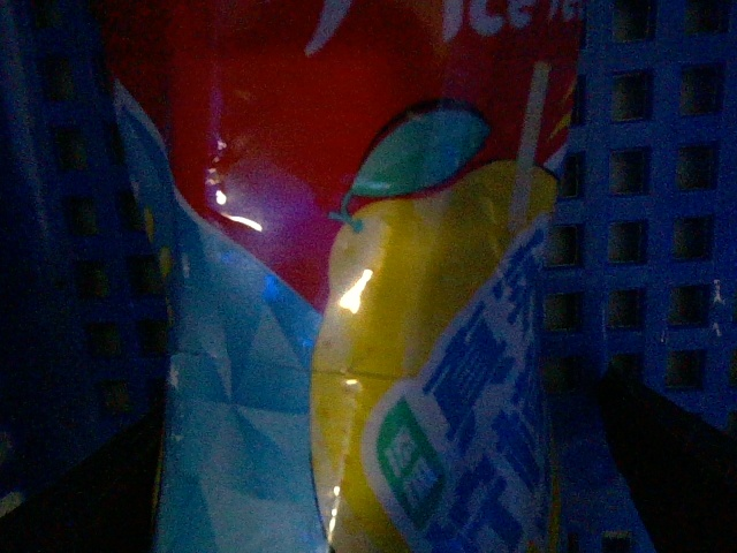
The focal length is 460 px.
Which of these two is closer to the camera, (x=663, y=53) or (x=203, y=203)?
(x=203, y=203)

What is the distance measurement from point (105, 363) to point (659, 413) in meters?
0.11

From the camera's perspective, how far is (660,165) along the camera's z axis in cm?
9.1

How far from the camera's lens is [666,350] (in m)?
0.10

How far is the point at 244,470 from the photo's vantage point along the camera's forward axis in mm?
50

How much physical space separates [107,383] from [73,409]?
1.0cm

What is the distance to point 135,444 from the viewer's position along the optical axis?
74mm

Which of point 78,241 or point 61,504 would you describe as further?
point 78,241

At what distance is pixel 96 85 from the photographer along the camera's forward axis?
92 millimetres

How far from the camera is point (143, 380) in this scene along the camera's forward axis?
0.340 ft

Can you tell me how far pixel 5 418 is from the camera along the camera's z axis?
10.3cm

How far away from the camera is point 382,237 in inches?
1.78

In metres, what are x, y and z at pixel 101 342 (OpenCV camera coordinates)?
(-0.060, 0.014, 0.102)

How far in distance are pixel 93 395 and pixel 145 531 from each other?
0.144 ft

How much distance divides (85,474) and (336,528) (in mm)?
44

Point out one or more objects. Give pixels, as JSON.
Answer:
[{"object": "drink", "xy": [346, 230]}]

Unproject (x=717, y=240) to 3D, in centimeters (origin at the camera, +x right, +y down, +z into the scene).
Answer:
(7.1, -0.9, 9.3)

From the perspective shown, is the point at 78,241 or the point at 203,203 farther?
the point at 78,241
